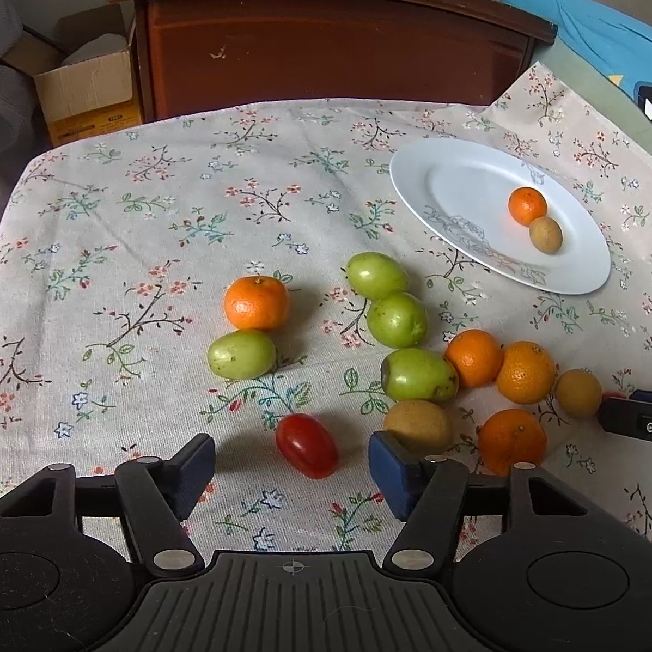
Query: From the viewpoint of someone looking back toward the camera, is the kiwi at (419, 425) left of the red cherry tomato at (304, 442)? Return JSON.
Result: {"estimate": "yes"}
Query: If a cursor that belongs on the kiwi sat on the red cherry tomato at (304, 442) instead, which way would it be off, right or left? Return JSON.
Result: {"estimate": "left"}
